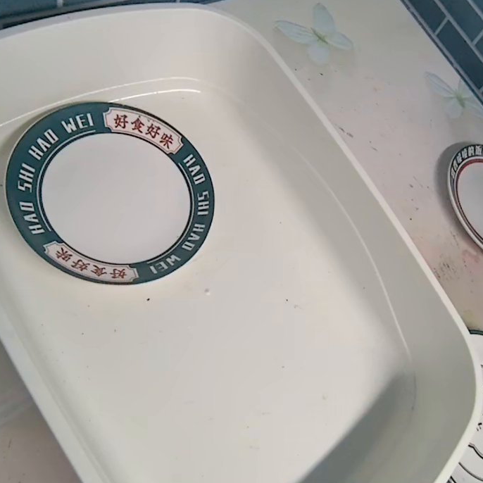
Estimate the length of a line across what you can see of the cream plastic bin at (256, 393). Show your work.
Physical size ≈ 32.5 cm
Edges: (34, 398), (372, 186)
Size in the image = √((372 − 34)² + (398 − 186)²) = 399 px
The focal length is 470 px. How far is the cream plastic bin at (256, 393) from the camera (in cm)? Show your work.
Distance = focal length × physical size ÷ size in the image = 470 × 32.5 ÷ 399 = 38.3 cm
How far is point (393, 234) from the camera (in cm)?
45.0
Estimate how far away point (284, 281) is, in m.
0.48
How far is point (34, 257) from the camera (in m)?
0.39
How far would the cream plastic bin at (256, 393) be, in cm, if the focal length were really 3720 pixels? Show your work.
Distance = focal length × physical size ÷ size in the image = 3720 × 32.5 ÷ 399 = 303.0 cm
